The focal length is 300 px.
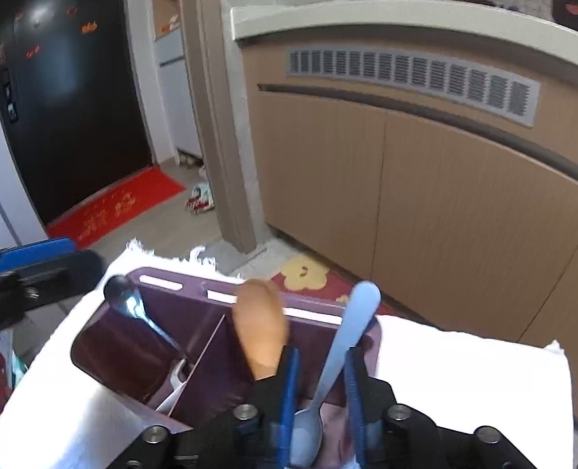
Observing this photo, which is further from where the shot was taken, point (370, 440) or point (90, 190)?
point (90, 190)

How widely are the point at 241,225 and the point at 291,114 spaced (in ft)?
1.574

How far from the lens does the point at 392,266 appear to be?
29.75 inches

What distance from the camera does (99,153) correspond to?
1.845 metres

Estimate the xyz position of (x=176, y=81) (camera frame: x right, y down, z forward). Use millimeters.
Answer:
(-701, -957, 1585)

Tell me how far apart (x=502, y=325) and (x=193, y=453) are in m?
0.708

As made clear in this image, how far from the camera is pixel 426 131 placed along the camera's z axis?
1.666 ft

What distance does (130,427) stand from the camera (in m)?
0.199

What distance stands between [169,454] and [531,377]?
0.299m

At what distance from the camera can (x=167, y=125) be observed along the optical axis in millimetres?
2011

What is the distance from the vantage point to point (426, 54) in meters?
0.427

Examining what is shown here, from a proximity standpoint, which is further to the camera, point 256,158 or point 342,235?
point 256,158

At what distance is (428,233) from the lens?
61.1 cm

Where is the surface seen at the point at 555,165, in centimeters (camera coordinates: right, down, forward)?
(42.1, -13.4, 33.0)

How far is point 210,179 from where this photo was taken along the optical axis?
42.30 inches

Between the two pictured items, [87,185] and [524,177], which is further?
[87,185]

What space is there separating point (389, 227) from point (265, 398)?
67.1cm
